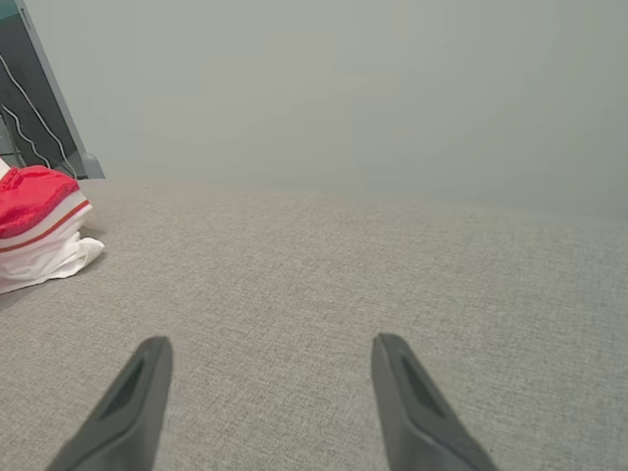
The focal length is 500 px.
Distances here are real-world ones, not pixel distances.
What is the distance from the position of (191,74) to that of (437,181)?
1.317ft

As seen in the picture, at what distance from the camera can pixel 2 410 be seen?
0.227m

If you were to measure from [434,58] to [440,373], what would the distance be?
0.484 m

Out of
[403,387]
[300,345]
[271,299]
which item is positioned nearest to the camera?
[403,387]

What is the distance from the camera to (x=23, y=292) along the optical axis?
326 millimetres

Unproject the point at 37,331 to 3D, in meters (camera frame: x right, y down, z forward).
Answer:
(-0.166, 0.058, 0.280)

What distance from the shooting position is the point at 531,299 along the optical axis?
0.832ft

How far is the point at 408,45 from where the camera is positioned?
614mm

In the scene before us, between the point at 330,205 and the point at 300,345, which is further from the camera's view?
the point at 330,205

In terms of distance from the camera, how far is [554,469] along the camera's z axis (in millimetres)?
173

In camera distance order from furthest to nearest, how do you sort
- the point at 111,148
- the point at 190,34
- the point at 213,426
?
the point at 111,148
the point at 190,34
the point at 213,426

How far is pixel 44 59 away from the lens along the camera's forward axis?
2.890 feet

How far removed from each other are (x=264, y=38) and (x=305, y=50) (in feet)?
0.207

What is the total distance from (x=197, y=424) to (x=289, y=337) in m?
0.063

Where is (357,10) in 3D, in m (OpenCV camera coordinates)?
(0.051, -0.269, 0.619)

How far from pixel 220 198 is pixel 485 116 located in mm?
354

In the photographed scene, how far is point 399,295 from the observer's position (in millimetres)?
267

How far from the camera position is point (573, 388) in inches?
7.95

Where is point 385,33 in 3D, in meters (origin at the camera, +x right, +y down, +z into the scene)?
(0.084, -0.240, 0.619)

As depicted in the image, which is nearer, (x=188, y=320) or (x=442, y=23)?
(x=188, y=320)

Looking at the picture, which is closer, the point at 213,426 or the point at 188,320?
the point at 213,426

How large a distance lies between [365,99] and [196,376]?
0.518 meters

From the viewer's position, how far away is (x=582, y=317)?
23.9 centimetres
